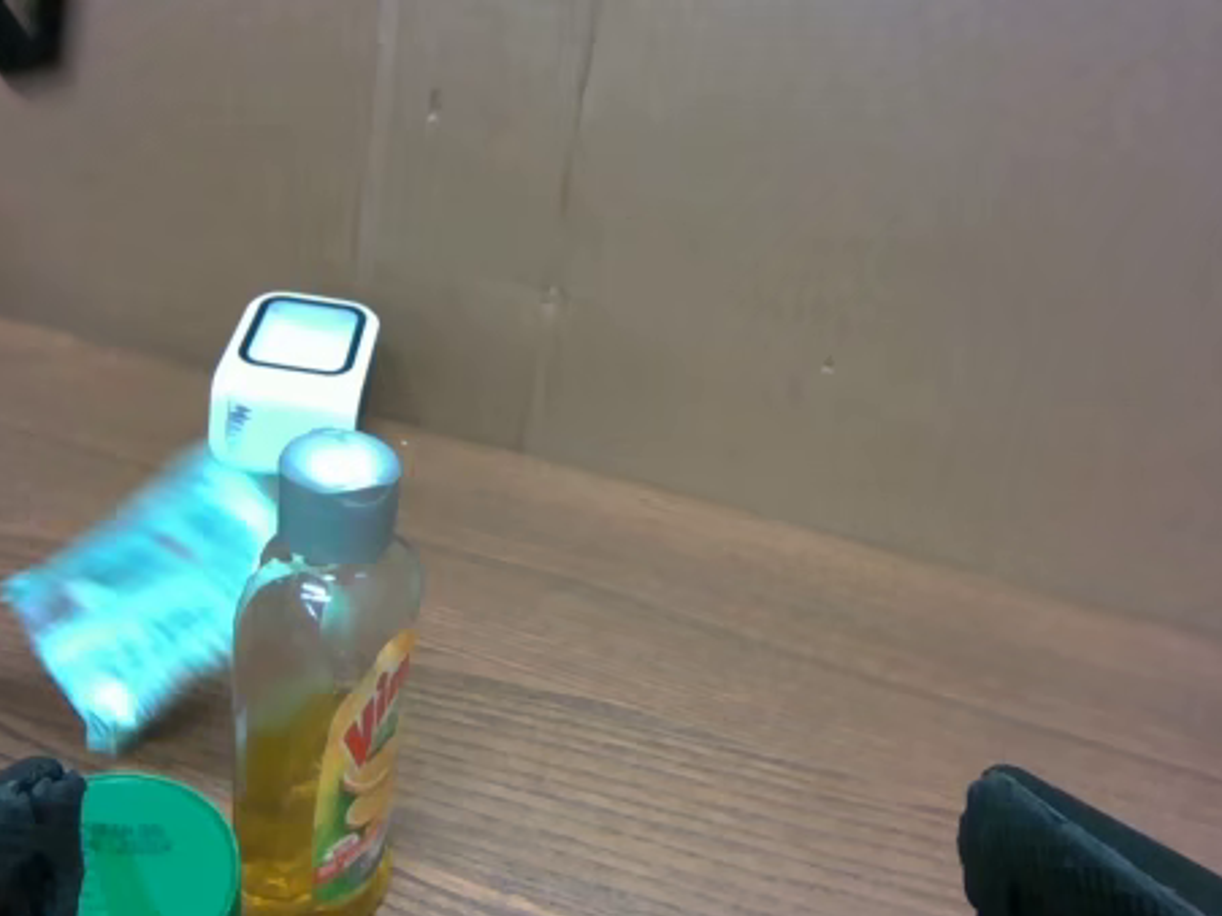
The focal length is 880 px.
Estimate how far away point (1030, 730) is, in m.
0.443
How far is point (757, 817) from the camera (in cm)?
35.8
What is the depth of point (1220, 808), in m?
0.412
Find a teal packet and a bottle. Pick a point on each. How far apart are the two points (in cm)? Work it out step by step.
Teal packet: pixel (125, 605), depth ≈ 33.9 cm
Bottle: pixel (337, 586), depth ≈ 22.5 cm
Offset across the image ≈ 11.1 cm
Depth offset = 33.9 − 22.5 = 11.4 cm
Straight-line distance = √(offset across the image² + depth offset²) = √(11.1² + 11.4²) = 15.9 cm
